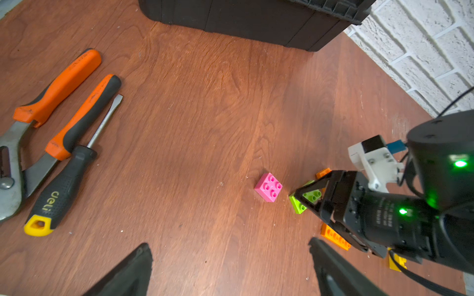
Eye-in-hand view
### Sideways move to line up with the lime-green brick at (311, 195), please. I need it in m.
right 0.139 m

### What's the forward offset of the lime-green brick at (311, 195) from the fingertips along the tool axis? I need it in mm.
166 mm

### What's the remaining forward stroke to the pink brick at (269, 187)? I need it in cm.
14.4 cm

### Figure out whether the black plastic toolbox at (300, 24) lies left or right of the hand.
right

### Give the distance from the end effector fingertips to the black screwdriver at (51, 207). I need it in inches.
7.2 in

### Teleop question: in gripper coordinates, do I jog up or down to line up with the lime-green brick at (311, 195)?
down

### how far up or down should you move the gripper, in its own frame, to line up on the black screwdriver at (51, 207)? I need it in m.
down 0.025 m

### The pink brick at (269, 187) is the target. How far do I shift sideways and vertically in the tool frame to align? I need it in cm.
right 5.6 cm and down 7.4 cm

